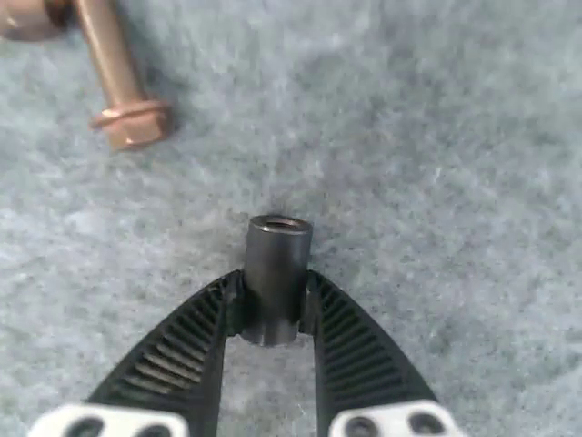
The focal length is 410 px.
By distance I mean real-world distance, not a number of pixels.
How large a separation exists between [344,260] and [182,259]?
48mm

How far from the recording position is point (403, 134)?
115 mm

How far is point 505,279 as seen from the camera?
0.128 m

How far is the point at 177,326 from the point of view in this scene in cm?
9.6

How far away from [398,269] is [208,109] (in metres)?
0.073

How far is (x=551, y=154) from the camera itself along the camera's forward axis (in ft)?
0.388

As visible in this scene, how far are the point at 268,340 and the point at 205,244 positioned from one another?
0.033m

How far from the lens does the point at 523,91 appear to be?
113 mm

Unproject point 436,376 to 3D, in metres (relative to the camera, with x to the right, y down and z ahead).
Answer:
(0.049, 0.053, 0.136)

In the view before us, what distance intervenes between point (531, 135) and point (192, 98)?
9.5cm

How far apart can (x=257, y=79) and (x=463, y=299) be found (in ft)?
0.297

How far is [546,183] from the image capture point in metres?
0.120

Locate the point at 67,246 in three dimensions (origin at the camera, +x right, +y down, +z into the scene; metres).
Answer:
(-0.063, 0.009, 0.120)

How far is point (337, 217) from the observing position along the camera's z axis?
4.73 inches

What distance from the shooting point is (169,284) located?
12.4 centimetres

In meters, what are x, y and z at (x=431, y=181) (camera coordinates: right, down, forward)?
(0.042, -0.010, 0.119)

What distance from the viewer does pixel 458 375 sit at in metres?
0.136

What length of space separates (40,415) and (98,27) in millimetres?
121
